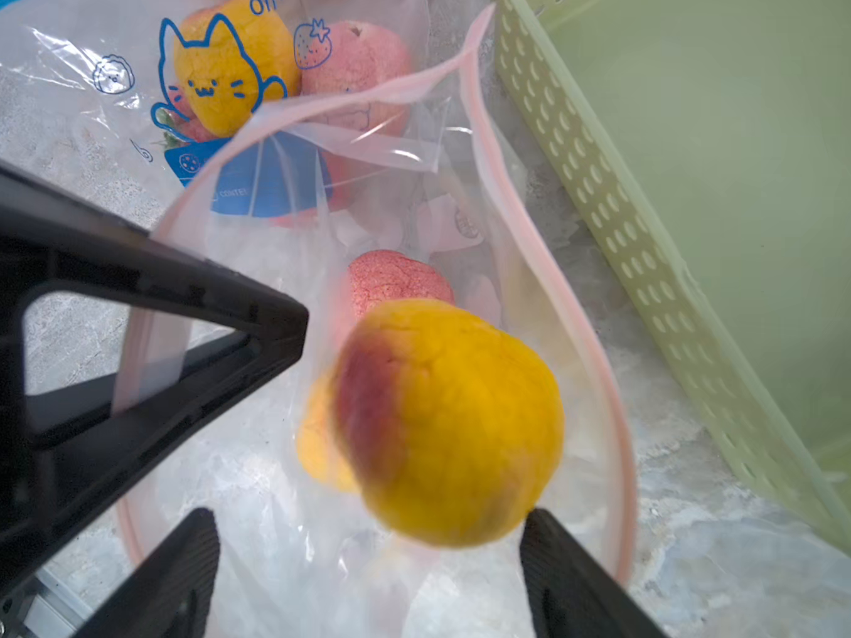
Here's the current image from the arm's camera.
the green basket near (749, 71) approach depth from the fingertips:
0.219 m
the green basket left-right relation to gripper:
right
gripper-frame up/down to the green basket:
up: 0.086 m
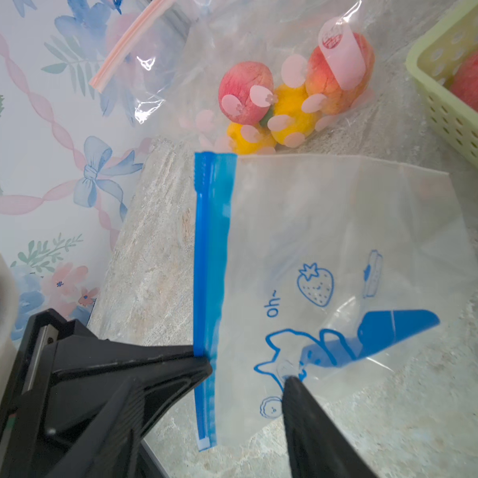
the bag near (235, 98) approach depth from the fingertips:
0.252 m
the bag near (235, 98) left-right relation to gripper:
right
gripper-frame up/down to the bag near (235, 98):
up: 0.085 m
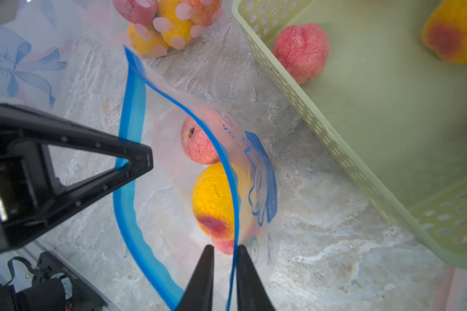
the pink peach near (198, 148) approach depth from the fingertips:
0.104 m
the green basket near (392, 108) left-right relation to gripper:
right
gripper-frame up/down to the green basket:
up: 0.041 m
